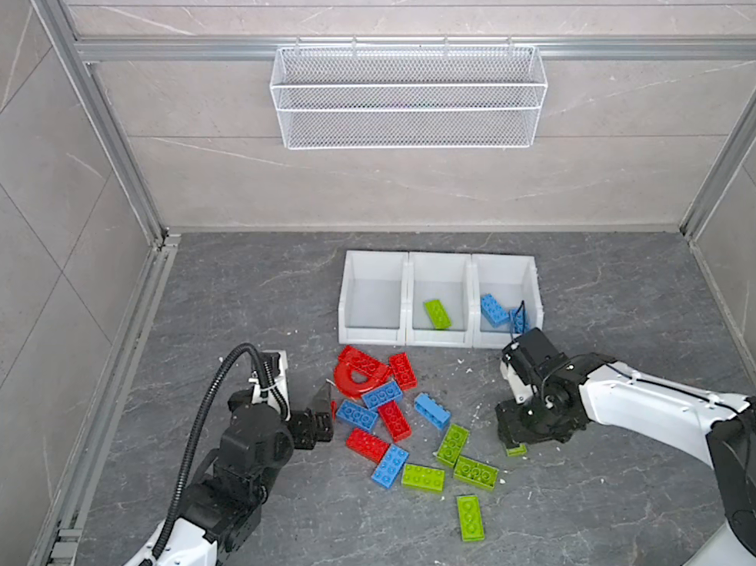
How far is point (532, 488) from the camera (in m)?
0.877
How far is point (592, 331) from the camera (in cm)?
106.8
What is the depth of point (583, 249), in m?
1.202
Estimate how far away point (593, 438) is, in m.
0.935
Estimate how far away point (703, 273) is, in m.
1.232
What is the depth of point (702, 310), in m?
1.101
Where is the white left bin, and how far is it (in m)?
(372, 309), 1.088 m
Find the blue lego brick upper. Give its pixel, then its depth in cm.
(387, 392), 95.8 cm
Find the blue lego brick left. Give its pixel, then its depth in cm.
(357, 416), 93.3 cm
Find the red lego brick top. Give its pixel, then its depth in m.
(401, 364), 0.999 m
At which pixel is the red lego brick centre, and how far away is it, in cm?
(389, 412), 93.6 cm
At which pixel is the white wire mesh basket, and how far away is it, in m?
(497, 104), 0.898 m
